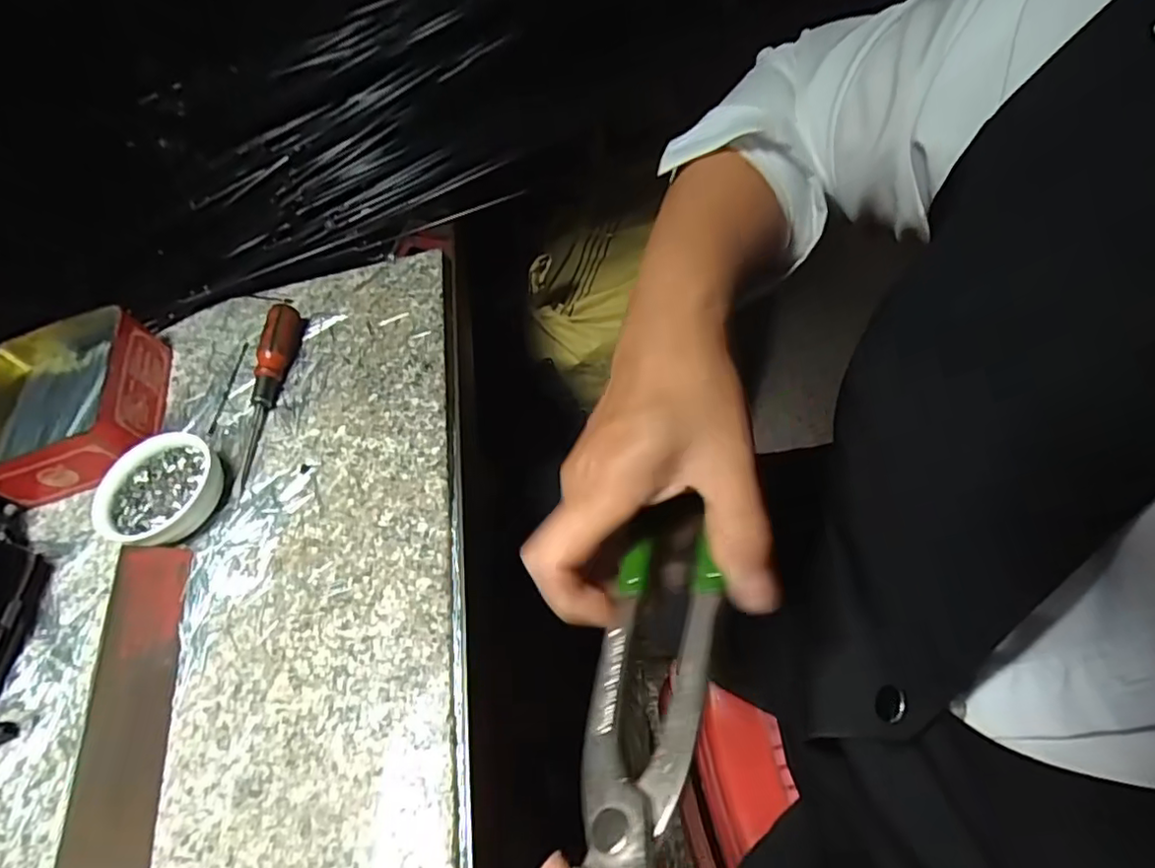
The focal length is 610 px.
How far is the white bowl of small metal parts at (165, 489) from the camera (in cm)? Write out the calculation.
Edge pixels: (95, 489), (223, 489)
Real size across the view: about 7.8 cm
Size in pixels = 223 - 95 = 128 px
Distance from the camera = focal length * real size / size in pixels = 610 * 7.8 / 128 = 37.2 cm
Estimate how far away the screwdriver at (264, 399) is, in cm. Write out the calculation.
Edge pixels: (290, 305), (235, 492)
Real size across the view: about 13.2 cm
Size in pixels = sqrt((290 - 235)^2 + (492 - 305)^2) = 195 px
Distance from the camera = focal length * real size / size in pixels = 610 * 13.2 / 195 = 41.3 cm
